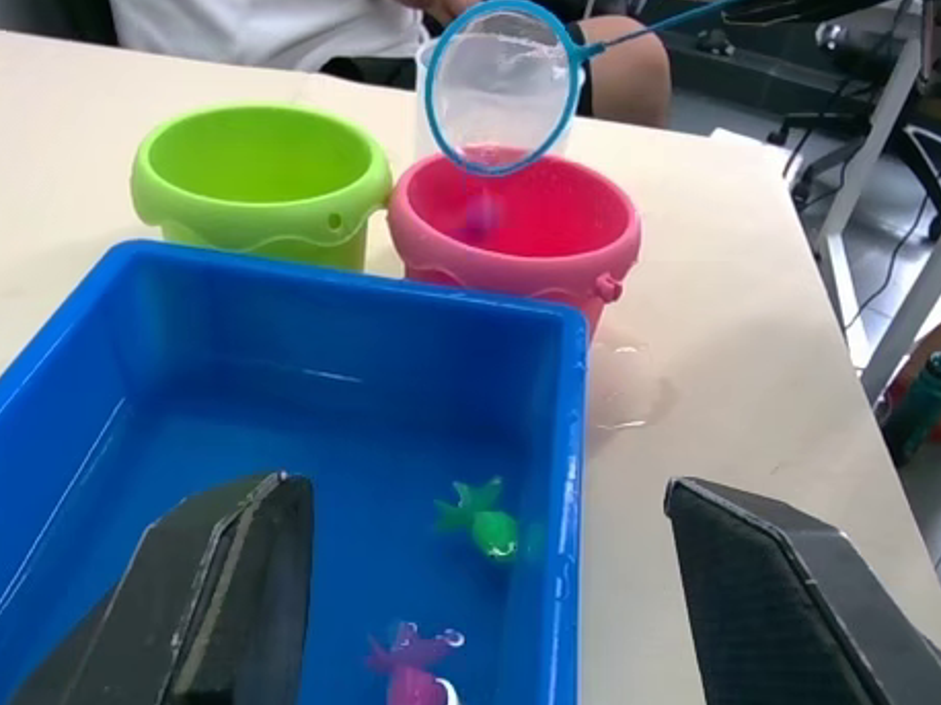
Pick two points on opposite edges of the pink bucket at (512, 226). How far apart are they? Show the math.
Real size ~ 11.0 cm
Edges: (396, 190), (633, 264)
Apparent size = sqrt((633 - 396)**2 + (264 - 190)**2) = 248 px
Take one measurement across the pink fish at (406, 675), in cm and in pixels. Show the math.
Real size ~ 2.3 cm
Edges: (370, 667), (438, 683)
Apparent size = sqrt((438 - 370)**2 + (683 - 667)**2) = 70 px
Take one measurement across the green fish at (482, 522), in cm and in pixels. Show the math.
Real size ~ 2.9 cm
Edges: (440, 528), (512, 518)
Apparent size = sqrt((512 - 440)**2 + (528 - 518)**2) = 73 px
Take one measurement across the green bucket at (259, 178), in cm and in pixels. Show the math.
Real size ~ 11.0 cm
Edges: (136, 157), (386, 200)
Apparent size = sqrt((386 - 136)**2 + (200 - 157)**2) = 254 px
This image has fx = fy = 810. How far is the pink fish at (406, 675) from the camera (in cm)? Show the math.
Distance from the camera = focal length * real size / apparent size = 810 * 2.3 / 70 = 26.6 cm
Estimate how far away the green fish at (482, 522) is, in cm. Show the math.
Distance from the camera = focal length * real size / apparent size = 810 * 2.9 / 73 = 32.2 cm
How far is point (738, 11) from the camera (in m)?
0.364
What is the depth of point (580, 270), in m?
0.336
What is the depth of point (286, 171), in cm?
42.5
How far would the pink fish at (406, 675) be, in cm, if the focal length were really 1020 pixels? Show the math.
Distance from the camera = focal length * real size / apparent size = 1020 * 2.3 / 70 = 33.5 cm
